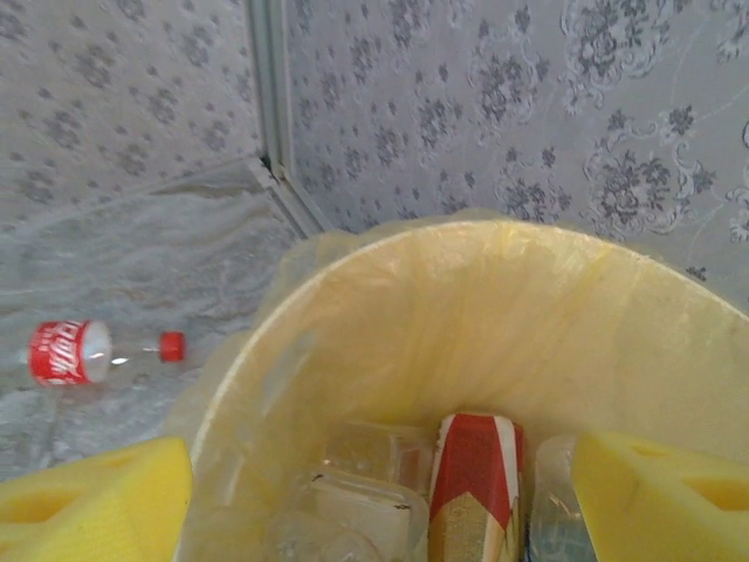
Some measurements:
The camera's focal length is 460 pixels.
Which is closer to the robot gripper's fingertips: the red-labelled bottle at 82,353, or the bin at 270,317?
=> bin
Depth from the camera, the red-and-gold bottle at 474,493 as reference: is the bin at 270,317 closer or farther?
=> closer
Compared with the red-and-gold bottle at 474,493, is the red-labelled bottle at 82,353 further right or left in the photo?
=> left
